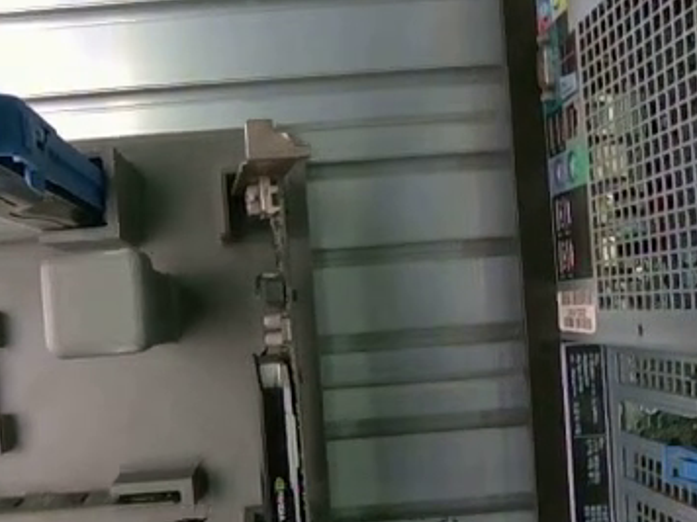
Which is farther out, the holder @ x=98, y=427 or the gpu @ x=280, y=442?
My answer is the holder.

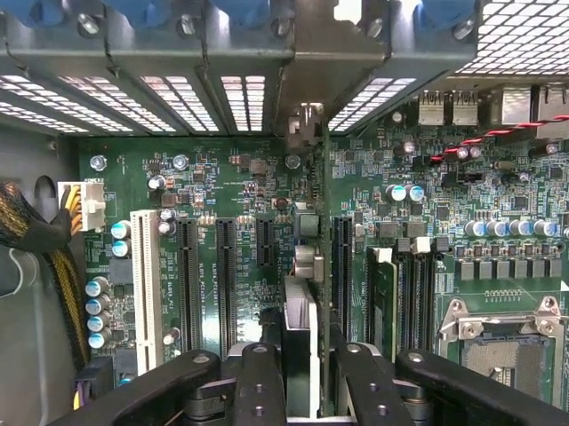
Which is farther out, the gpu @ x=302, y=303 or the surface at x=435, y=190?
My answer is the surface at x=435, y=190.

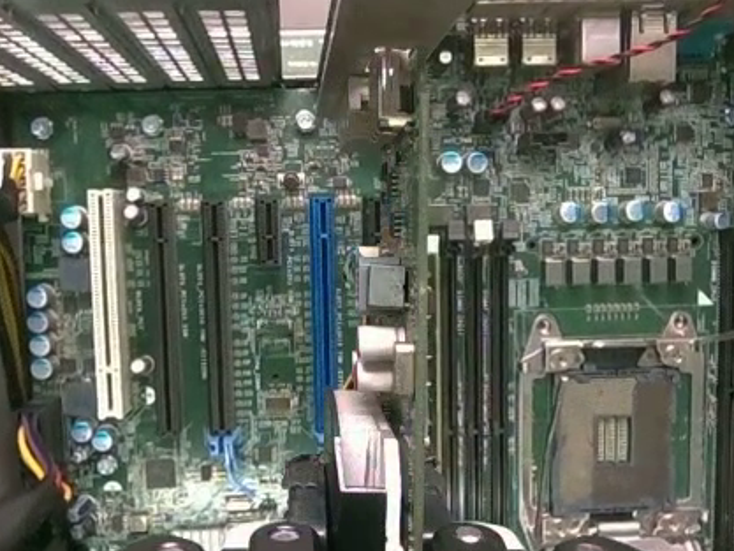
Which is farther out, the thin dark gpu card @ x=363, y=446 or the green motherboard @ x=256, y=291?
My answer is the green motherboard.

